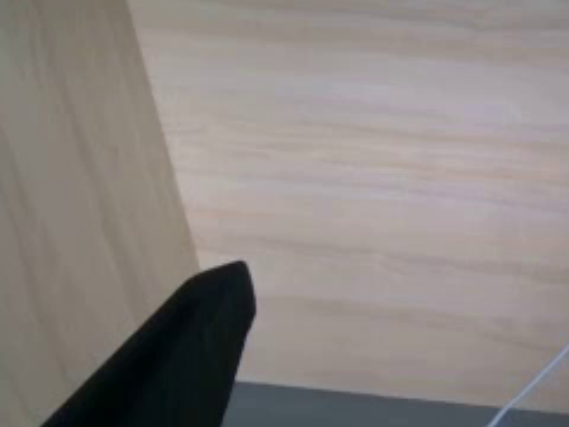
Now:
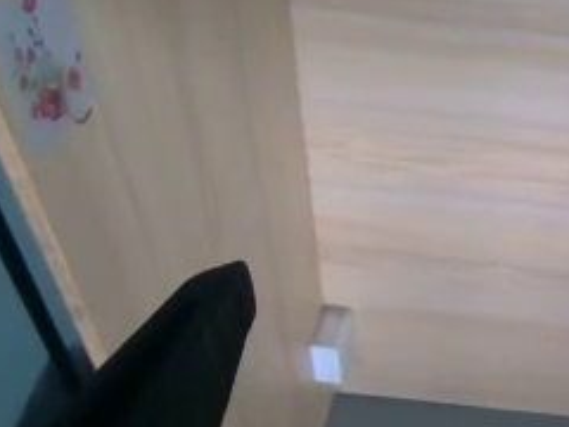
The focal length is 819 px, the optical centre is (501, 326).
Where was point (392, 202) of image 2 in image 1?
[256, 188]
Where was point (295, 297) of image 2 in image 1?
[157, 282]
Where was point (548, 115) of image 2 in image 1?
[392, 99]
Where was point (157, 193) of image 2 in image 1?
out of view
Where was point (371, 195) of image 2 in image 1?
[233, 181]
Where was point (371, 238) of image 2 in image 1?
[241, 224]
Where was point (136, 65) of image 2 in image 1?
out of view
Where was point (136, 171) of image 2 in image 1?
out of view
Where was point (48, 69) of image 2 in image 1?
out of view
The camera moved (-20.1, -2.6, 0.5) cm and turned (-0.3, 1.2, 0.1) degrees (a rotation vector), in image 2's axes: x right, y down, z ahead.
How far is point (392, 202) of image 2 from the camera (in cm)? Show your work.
Match in image 1: (256, 188)
Lens distortion: small
Without the rotation = (256, 188) rotated by (0.3, -1.2, -0.1) degrees = (237, 183)
Disparity in x = 237 - 392 = -155 px
Pixels from centre = 237 - 501 = -264 px
Depth = (focal length * move right - pixels from centre * move ahead) / disparity = (819 * (-20.1) - (-264) * 0.5) / (-155) = (-16461.9 - (-132)) / (-155) = -16329.9 / (-155) = 105.4 cm
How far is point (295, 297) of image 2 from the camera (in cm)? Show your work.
Match in image 1: (157, 282)
Lens distortion: small
Without the rotation = (157, 282) rotated by (0.3, -1.2, -0.1) degrees = (136, 278)
Disparity in x = 136 - 295 = -159 px
Pixels from centre = 136 - 501 = -365 px
Depth = (focal length * move right - pixels from centre * move ahead) / disparity = (819 * (-20.1) - (-365) * 0.5) / (-159) = (-16461.9 - (-182.5)) / (-159) = -16279.4 / (-159) = 102.4 cm
